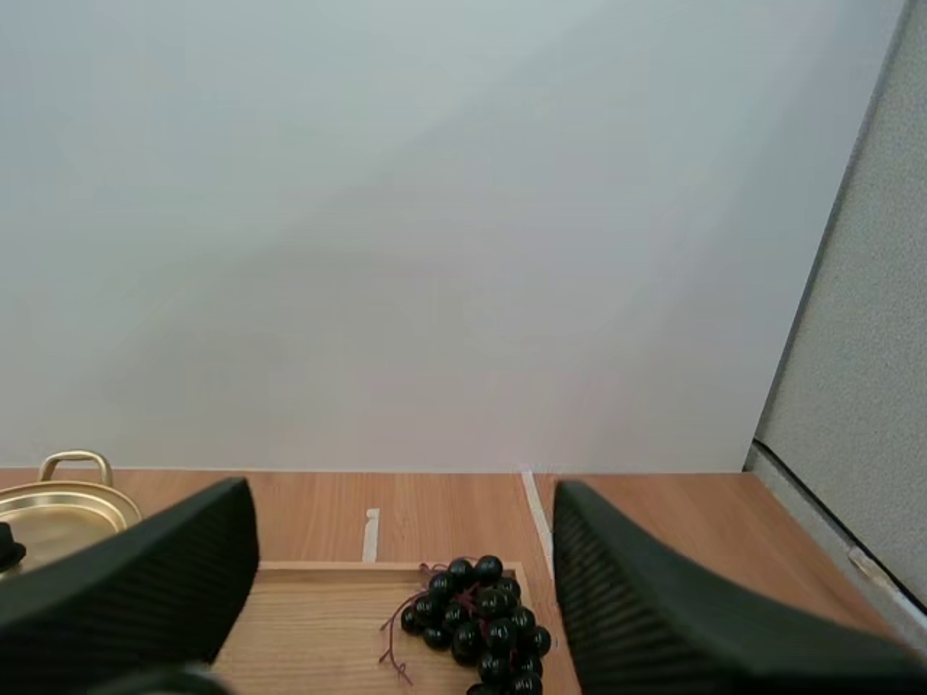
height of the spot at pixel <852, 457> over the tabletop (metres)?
It's 0.098 m up.
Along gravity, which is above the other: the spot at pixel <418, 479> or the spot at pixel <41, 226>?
It's the spot at pixel <41, 226>.
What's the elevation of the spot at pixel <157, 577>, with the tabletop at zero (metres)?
It's 0.310 m up.
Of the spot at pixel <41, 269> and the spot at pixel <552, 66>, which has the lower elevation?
The spot at pixel <41, 269> is lower.
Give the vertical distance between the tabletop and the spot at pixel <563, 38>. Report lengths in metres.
Its height is 0.419 m.
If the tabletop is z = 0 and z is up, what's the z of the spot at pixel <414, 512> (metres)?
Its height is 0.000 m.
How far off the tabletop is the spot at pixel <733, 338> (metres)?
Its height is 0.166 m.
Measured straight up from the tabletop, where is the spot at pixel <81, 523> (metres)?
Its height is 0.069 m.
